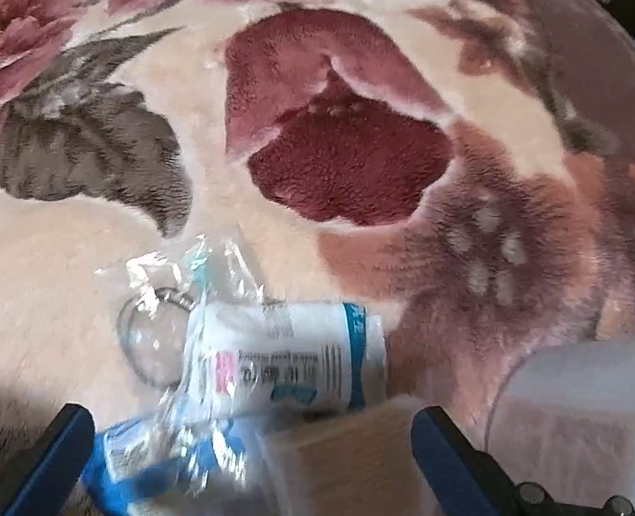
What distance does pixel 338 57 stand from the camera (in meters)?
0.290

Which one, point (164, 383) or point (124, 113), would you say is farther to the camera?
point (124, 113)

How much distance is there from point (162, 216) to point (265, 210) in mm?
68

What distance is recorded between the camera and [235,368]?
0.142 meters

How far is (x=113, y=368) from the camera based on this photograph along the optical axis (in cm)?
19.1

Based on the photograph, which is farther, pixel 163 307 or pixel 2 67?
pixel 2 67

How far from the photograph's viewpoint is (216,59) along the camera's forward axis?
29.0cm

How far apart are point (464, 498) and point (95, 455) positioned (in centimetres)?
18.2

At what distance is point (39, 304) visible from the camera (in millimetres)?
202

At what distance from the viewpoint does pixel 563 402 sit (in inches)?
5.08

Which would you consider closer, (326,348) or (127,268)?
(326,348)

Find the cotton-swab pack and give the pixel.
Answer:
[333, 482]

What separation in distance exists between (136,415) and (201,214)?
12.9cm

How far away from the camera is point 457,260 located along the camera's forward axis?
208 millimetres

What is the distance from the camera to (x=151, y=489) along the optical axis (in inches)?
5.69

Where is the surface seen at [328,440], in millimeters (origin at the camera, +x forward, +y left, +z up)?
(139, -6, -71)

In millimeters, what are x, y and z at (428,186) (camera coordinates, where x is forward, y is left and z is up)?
(233, -71, 46)

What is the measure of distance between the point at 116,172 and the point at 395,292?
213 mm
